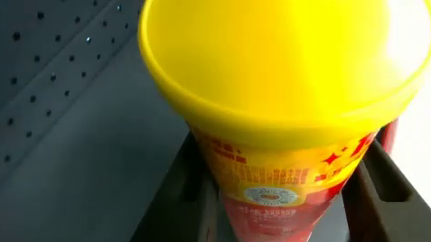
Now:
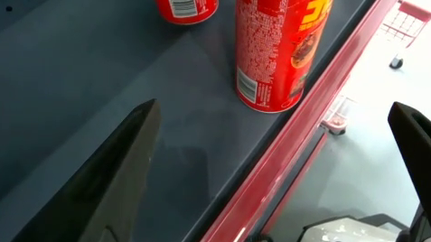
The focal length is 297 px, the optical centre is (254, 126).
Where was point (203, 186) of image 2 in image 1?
out of view
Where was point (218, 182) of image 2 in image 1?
out of view
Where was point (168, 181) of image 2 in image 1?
out of view
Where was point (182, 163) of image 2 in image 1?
out of view
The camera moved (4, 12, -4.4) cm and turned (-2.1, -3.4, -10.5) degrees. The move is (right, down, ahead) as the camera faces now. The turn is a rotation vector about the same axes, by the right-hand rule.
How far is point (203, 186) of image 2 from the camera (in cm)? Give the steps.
Match in image 1: out of view, so can't triangulate
Estimated depth ~ 24.3 cm
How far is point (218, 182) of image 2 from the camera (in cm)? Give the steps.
Match in image 1: out of view, so can't triangulate
Estimated depth ~ 24.4 cm
